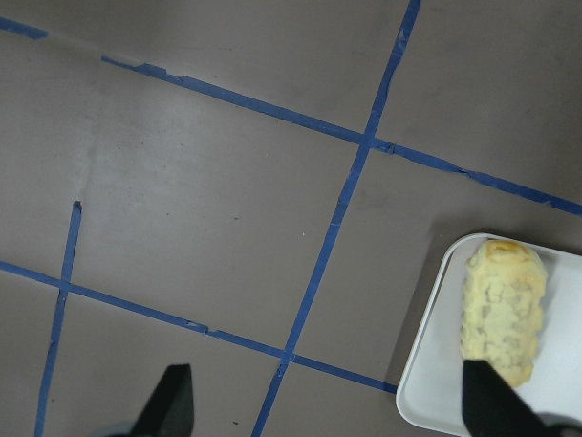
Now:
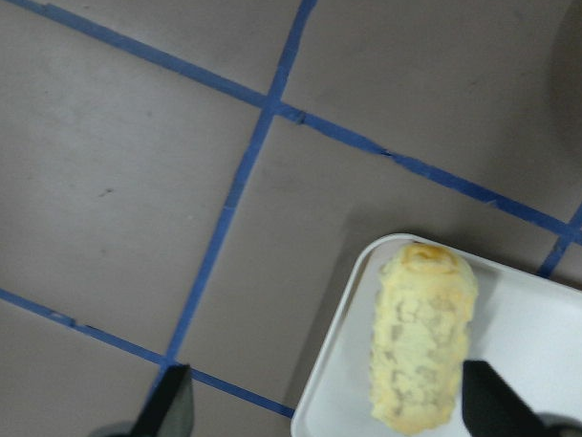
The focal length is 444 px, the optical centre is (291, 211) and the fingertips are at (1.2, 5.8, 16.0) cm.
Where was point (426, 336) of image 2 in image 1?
[510, 312]
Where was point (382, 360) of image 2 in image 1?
[475, 335]
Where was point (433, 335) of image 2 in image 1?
[515, 310]
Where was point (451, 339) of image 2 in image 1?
[530, 313]
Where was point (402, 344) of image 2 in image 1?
[491, 320]
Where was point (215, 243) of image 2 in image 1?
[324, 253]
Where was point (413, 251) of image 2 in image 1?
[492, 246]
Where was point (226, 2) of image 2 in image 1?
[329, 65]
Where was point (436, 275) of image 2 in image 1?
[514, 264]
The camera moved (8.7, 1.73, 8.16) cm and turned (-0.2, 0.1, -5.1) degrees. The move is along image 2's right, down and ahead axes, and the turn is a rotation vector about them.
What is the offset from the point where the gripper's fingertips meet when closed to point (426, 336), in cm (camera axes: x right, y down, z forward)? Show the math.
In image 1: (510, 312)
Lens distortion: small
Without the rotation = (510, 312) rotated by (0.2, -0.1, 5.1) degrees = (499, 329)
Disparity in x = 499 - 426 = 73 px
Pixels from centre = 499 - 291 = 208 px
Depth = (focal length * move right - pixels from centre * move ahead) / disparity = (444 * 8.7 - 208 * 8.16) / 73 = (3862.8 - 1697.28) / 73 = 2165.52 / 73 = 29.7 cm
Right of the camera = (x - centre x) * depth / focal length = (426 - 291) * 29.7 / 444 = 9.0 cm
Down from the camera = (y - centre y) * depth / focal length = (336 - 211) * 29.7 / 444 = 8.4 cm
Offset = (right, down, depth) - fingertips = (9.0, 8.4, 29.7) - (1.2, 5.8, 16.0) = (7.8, 2.6, 13.7) cm
If I closed now, would that point be between the fingertips? no
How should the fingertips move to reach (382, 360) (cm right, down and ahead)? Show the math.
In image 1: (475, 335)
Lens distortion: small
Without the rotation = (475, 335) rotated by (0.2, -0.1, 5.1) degrees = (462, 349)
Disparity in x = 462 - 382 = 80 px
Pixels from centre = 462 - 291 = 171 px
Depth = (focal length * move right - pixels from centre * move ahead) / disparity = (444 * 8.7 - 171 * 8.16) / 80 = (3862.8 - 1395.36) / 80 = 2467.44 / 80 = 30.8 cm
Right of the camera = (x - centre x) * depth / focal length = (382 - 291) * 30.8 / 444 = 6.3 cm
Down from the camera = (y - centre y) * depth / focal length = (360 - 211) * 30.8 / 444 = 10.3 cm
Offset = (right, down, depth) - fingertips = (6.3, 10.3, 30.8) - (1.2, 5.8, 16.0) = (5.1, 4.5, 14.8) cm
If I closed now, would that point be between the fingertips? no
